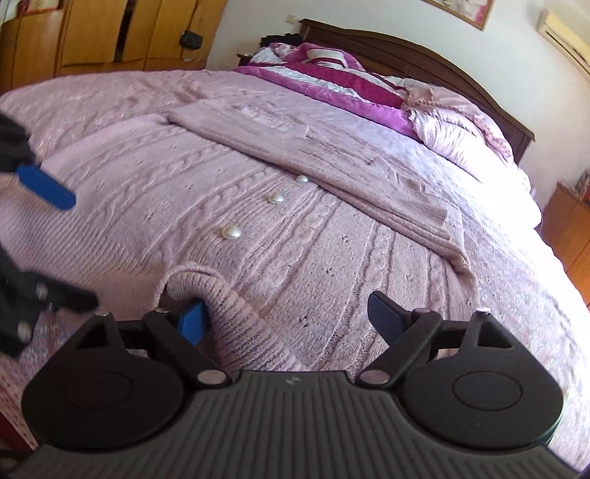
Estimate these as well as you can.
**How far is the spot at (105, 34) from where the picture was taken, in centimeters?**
Roughly 117.0 cm.

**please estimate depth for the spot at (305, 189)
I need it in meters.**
Roughly 0.289 m.

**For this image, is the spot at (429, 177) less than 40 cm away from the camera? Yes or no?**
No.

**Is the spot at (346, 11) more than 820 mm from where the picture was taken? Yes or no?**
Yes.

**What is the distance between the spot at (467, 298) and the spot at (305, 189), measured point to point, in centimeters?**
Roughly 20.3 cm.

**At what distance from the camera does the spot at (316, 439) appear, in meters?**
Roughly 0.039 m.

